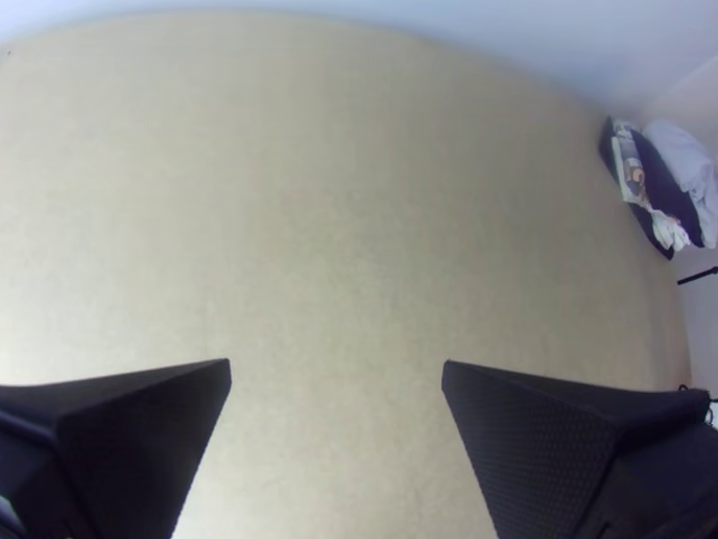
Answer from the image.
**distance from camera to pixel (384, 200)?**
Approx. 322 millimeters.

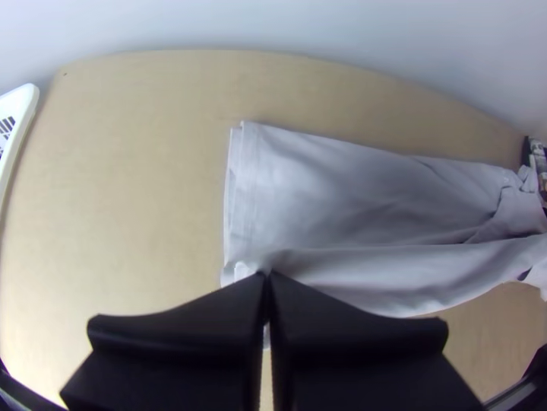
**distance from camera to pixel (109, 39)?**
Approx. 359 millimeters.

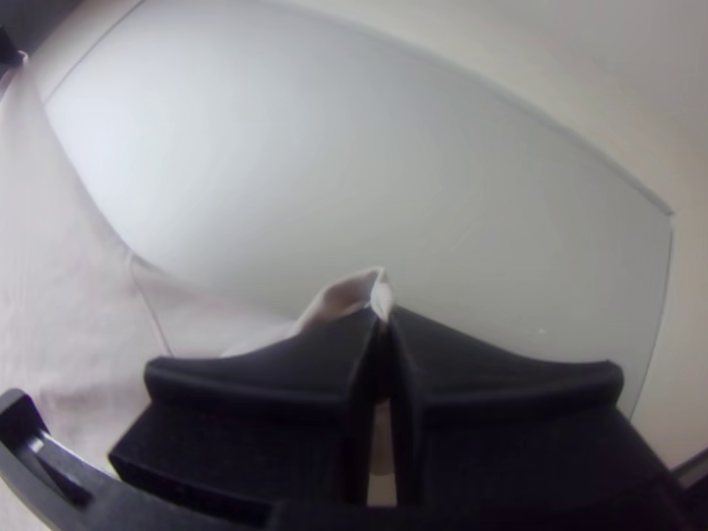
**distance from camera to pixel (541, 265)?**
Approx. 582 millimeters.

